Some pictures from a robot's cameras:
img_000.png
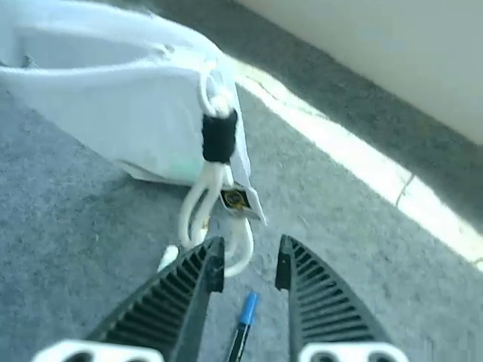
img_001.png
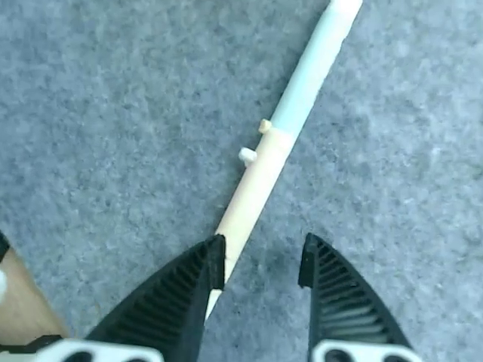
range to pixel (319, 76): 129 mm.
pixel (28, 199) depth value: 137 mm.
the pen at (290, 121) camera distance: 129 mm.
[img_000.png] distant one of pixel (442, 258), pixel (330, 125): Pixel (330, 125).
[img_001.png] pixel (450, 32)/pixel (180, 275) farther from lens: Pixel (450, 32).
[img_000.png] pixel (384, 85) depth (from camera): 447 mm.
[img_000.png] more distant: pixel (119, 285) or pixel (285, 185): Pixel (285, 185).
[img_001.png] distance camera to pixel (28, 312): 135 mm.
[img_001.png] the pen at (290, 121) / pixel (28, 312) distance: 128 mm.
